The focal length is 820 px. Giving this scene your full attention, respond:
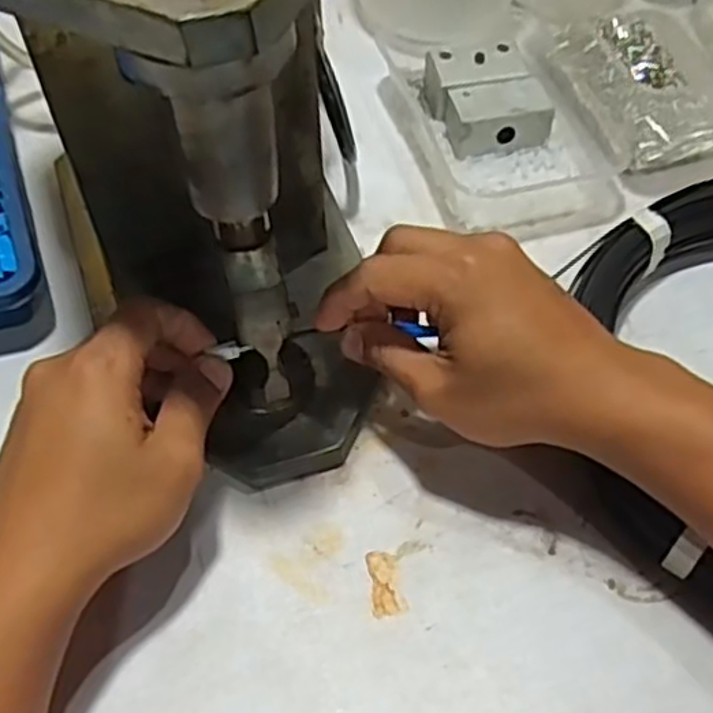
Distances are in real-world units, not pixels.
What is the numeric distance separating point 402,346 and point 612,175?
25.0cm

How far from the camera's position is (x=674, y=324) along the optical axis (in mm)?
477

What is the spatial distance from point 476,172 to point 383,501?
10.08 inches

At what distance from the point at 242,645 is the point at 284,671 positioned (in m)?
0.023

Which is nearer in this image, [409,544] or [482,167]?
[409,544]

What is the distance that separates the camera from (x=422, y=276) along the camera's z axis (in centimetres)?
35.3

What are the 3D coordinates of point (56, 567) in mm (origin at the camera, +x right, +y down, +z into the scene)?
(-111, 80, 303)

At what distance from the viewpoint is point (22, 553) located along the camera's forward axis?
29.8cm

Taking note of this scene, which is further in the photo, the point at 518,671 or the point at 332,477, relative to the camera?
the point at 332,477

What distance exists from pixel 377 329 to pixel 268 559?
120 millimetres

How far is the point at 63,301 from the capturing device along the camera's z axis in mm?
486

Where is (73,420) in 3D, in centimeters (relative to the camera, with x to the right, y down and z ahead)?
(-10.8, 2.7, 32.3)

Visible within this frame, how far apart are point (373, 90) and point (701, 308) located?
27.4 cm

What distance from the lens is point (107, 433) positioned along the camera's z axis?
0.323 meters

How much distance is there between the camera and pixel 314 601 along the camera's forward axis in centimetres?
36.6

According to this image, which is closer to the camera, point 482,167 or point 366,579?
point 366,579

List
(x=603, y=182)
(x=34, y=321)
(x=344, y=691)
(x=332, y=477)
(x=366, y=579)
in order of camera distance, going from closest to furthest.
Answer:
(x=344, y=691), (x=366, y=579), (x=332, y=477), (x=34, y=321), (x=603, y=182)

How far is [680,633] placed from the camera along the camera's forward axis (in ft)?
1.142

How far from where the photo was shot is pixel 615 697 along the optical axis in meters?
0.330

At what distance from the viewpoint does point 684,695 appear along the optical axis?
0.329 meters

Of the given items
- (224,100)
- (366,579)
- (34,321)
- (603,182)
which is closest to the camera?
(224,100)

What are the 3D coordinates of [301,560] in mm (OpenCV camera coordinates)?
(-26, 99, 381)

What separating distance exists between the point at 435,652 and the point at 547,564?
7.1 centimetres
